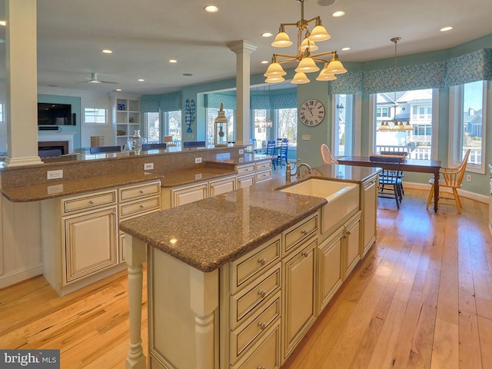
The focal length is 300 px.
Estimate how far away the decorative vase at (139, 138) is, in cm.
541.6
